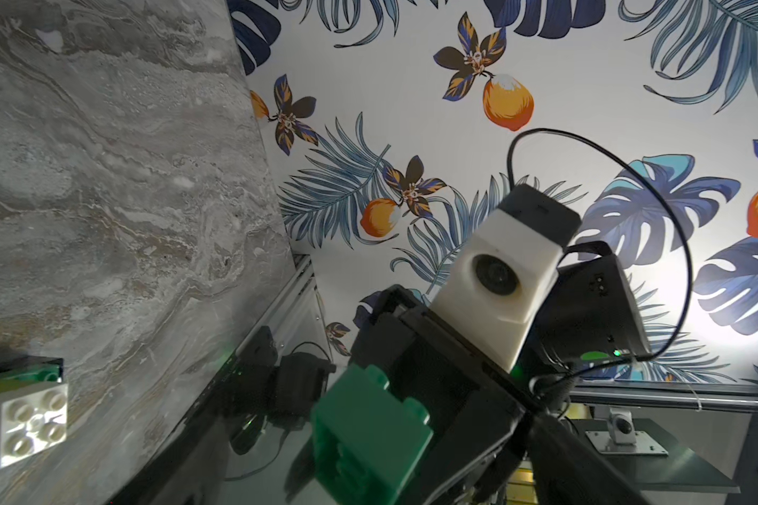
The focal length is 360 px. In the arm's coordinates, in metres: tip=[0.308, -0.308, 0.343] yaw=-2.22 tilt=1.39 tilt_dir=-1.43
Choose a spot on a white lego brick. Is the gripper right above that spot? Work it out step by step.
White lego brick: pixel (21, 418)
Going straight down, the gripper lands: left of the image
Error right in the image ≈ 0.058 m
Error up in the image ≈ -0.011 m
Image right, in the arm's axes = (cos(yaw), sin(yaw)) = (cos(-2.22), sin(-2.22)) = (-0.605, -0.797)
Image up, in the arm's axes = (-sin(yaw), cos(yaw)) = (0.797, -0.605)
Move = error right × image right + error up × image up = 0.058 × (-0.605, -0.797) + (-0.011) × (0.797, -0.605) = (-0.044, -0.040) m
Goal = tip + move = (0.308, -0.308) + (-0.044, -0.040) = (0.264, -0.348) m
Distance to move = √((-0.044)² + (-0.040)²) = 0.059 m
Lined up (within 0.02 m)? 0.059 ≥ 0.02, so no
